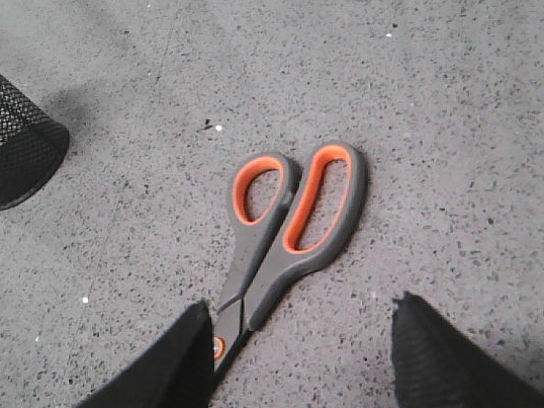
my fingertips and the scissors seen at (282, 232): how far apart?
127 mm
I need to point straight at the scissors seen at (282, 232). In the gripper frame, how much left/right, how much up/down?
left: 10 mm; down: 29 mm
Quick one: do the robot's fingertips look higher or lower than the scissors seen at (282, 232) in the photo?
lower
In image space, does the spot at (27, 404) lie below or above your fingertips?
below
